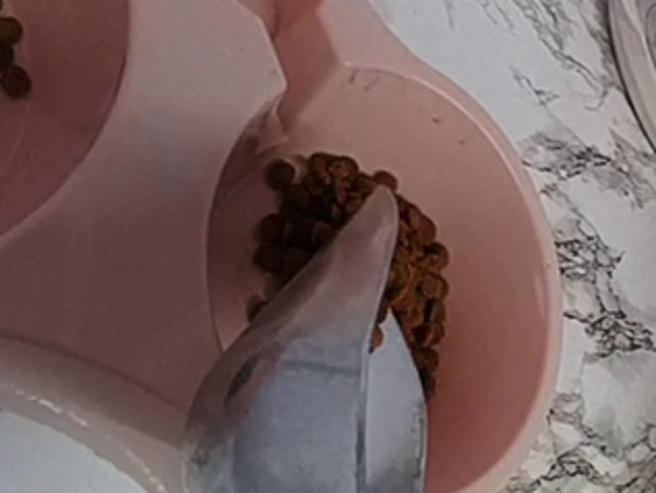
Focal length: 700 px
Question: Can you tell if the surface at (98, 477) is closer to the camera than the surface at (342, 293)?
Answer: No.

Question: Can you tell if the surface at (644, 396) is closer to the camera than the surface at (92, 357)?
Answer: No.

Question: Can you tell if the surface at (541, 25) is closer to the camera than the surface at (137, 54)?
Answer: No.

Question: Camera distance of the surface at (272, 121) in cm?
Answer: 20.5 cm.

